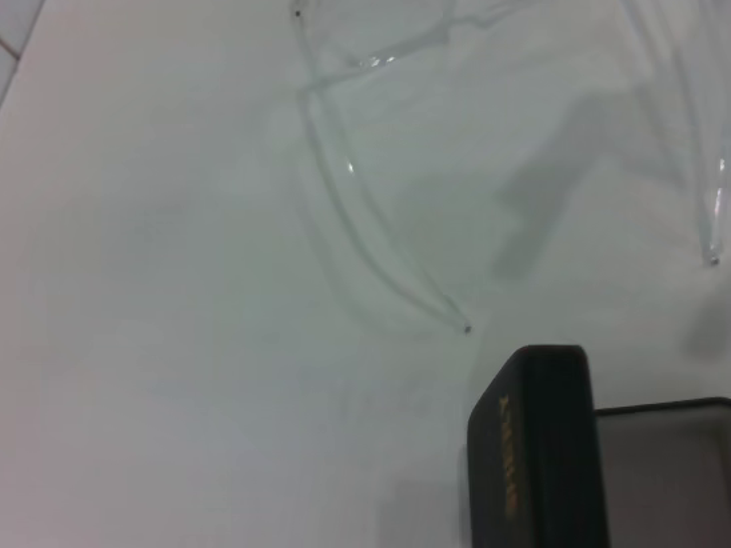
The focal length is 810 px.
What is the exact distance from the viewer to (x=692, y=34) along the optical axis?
0.314 meters

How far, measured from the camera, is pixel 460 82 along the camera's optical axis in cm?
34.3

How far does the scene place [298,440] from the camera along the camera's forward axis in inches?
11.67

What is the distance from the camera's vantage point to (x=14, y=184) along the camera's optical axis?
0.410 m

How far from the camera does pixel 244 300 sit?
33.2cm

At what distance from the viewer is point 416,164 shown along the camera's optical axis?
332 mm

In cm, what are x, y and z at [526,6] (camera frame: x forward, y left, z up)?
(34.9, -6.8, 11.4)

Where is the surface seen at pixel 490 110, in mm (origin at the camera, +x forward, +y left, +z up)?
(332, -50, 67)

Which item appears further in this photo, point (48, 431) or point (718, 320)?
point (48, 431)

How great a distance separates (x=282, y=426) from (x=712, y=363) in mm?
149

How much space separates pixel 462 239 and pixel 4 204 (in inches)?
9.38

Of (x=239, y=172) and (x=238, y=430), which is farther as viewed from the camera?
(x=239, y=172)

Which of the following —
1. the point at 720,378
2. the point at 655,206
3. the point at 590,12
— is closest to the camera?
the point at 720,378

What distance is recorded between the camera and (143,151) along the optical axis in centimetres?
39.0

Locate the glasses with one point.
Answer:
(384, 34)

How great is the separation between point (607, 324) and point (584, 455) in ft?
0.319

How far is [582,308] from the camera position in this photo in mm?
281

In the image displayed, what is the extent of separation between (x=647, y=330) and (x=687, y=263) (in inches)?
1.06
